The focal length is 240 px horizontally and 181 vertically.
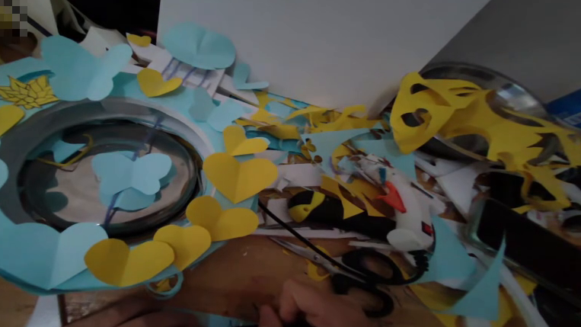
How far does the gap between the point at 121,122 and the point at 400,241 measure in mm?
273

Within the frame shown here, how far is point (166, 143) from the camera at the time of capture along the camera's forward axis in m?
0.20

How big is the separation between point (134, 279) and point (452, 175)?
34.9 centimetres

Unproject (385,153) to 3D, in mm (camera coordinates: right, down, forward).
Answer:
(100, -13, 307)

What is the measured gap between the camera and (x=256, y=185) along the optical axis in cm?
17.0

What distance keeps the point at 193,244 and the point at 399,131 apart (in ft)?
0.81

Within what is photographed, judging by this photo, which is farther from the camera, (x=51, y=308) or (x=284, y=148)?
(x=284, y=148)

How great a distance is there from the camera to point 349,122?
12.19 inches

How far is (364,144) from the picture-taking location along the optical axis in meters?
0.31

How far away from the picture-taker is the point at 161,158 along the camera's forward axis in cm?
16.4

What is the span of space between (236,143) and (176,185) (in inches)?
2.68

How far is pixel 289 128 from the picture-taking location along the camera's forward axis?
262 mm

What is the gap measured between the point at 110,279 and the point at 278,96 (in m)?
0.29

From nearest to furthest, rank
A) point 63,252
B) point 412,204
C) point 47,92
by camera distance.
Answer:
point 63,252, point 47,92, point 412,204

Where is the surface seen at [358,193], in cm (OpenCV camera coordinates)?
(6.8, 4.2, 27.7)

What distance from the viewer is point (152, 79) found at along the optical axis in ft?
0.53

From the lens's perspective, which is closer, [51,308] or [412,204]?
[51,308]

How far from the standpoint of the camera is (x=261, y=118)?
0.26 meters

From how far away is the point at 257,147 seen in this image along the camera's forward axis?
0.18 m

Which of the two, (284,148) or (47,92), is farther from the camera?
(284,148)

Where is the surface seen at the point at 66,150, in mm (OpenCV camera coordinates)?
(-166, -15, 148)

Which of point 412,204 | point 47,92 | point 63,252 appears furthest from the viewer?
point 412,204

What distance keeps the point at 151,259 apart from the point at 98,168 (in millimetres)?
94
